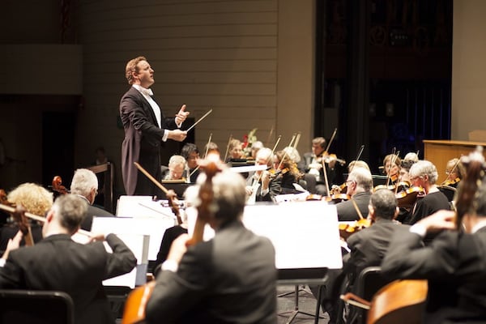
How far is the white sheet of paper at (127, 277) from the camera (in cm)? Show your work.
Edge pixels: (127, 234), (127, 286)
Actual span: about 28.4 cm
Span in pixels = 286 - 234 = 52 px
Focal length: about 1190 px
Distance = focal length * actual span / span in pixels = 1190 * 28.4 / 52 = 649.9 cm
